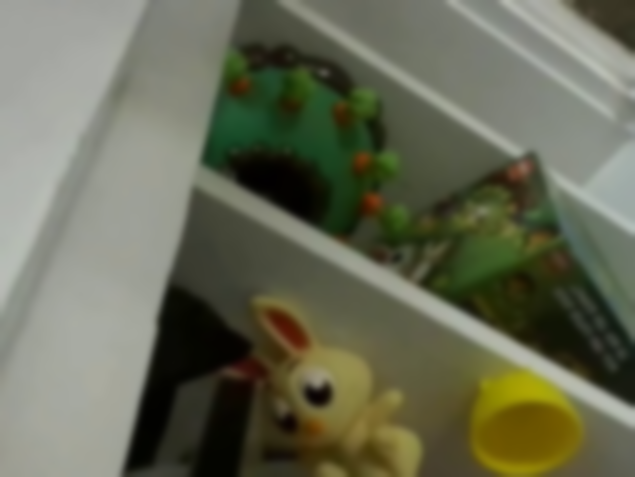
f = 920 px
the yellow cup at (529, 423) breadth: 0.060 m
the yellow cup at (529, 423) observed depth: 0.502 m
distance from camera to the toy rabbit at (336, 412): 0.472 m
